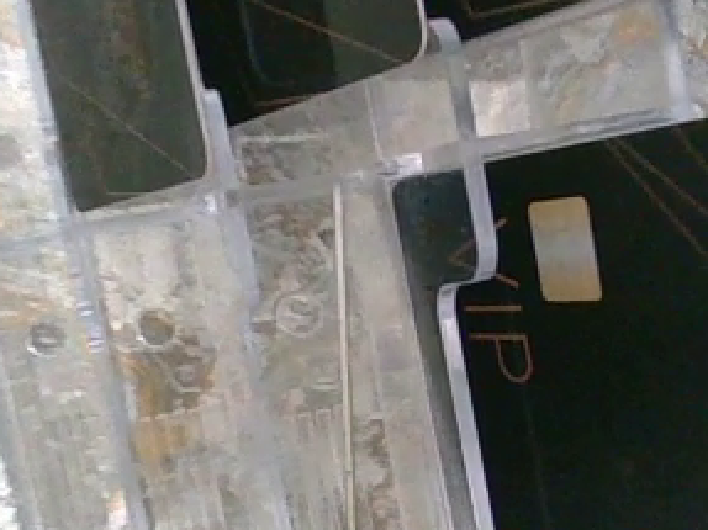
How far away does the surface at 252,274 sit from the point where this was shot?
That's 190 mm.

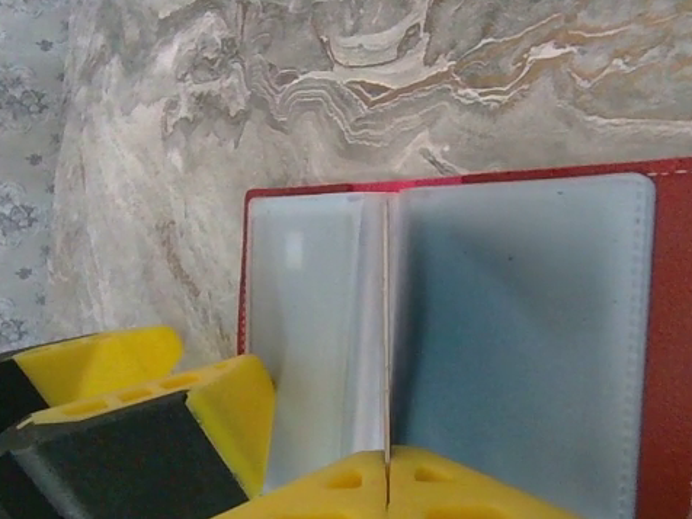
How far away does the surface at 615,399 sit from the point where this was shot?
That's 94 mm.

